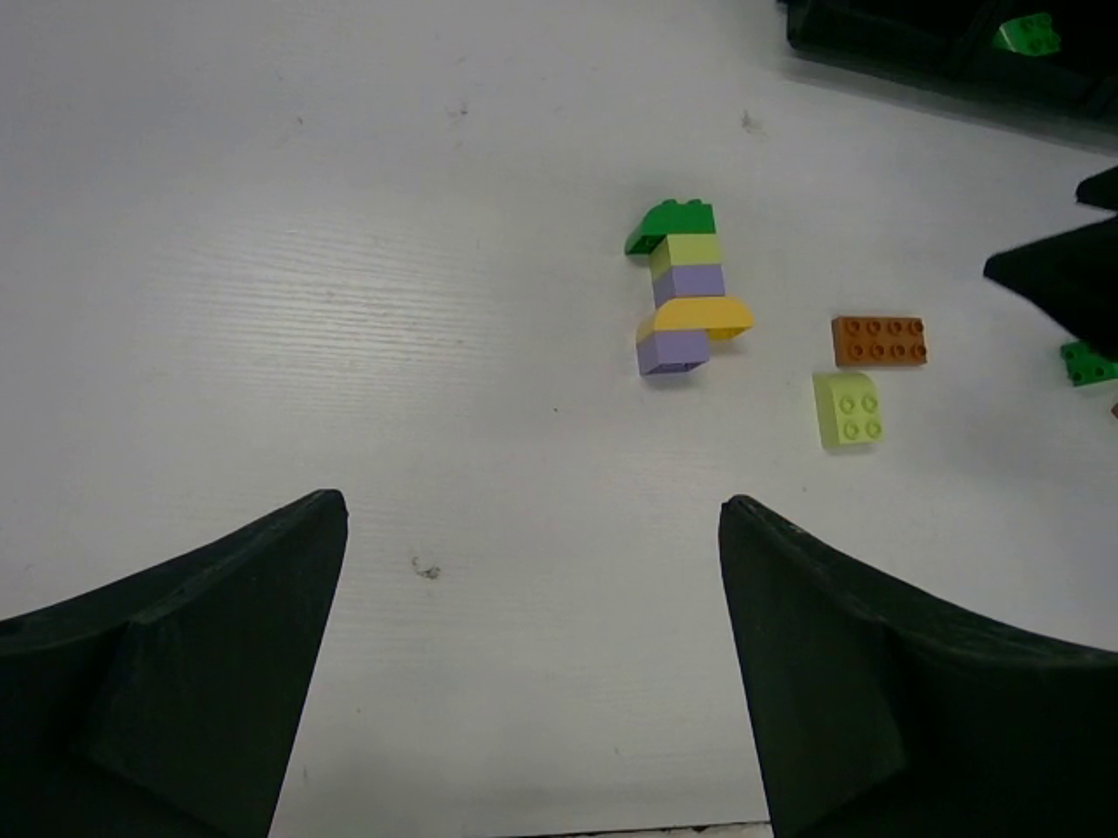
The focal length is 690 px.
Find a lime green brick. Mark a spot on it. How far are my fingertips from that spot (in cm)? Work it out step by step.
Where the fingertips would meet: at (526, 507), depth ≈ 14.9 cm
Lime green brick: at (848, 405), depth ≈ 41.8 cm
Ahead = object depth − fingertip depth = 41.8 − 14.9 = 26.9 cm
Right of the fingertips ≈ 18.8 cm
Down from the fingertips ≈ -3.1 cm
Distance = √(ahead² + right² + down²) = √(26.9² + 18.8² + (-3.1)²) = 33.0 cm
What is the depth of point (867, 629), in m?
0.077
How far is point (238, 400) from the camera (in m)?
0.359
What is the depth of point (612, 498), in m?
0.395
